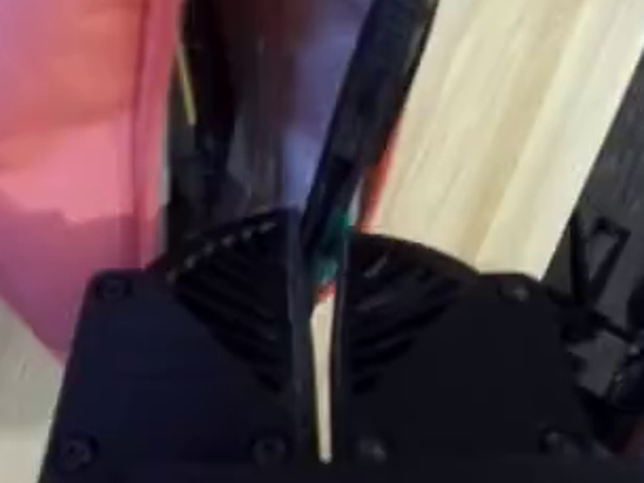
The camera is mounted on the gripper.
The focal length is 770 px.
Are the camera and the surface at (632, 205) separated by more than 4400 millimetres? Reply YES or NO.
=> NO
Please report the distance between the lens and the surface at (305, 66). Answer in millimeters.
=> about 213 millimetres
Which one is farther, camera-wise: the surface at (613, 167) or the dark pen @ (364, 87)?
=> the surface at (613, 167)
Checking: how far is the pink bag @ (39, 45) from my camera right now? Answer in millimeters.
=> about 164 millimetres
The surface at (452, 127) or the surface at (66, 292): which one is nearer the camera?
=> the surface at (66, 292)
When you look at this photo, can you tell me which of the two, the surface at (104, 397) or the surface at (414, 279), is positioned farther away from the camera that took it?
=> the surface at (414, 279)
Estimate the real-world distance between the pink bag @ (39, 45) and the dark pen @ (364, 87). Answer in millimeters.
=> about 72 millimetres
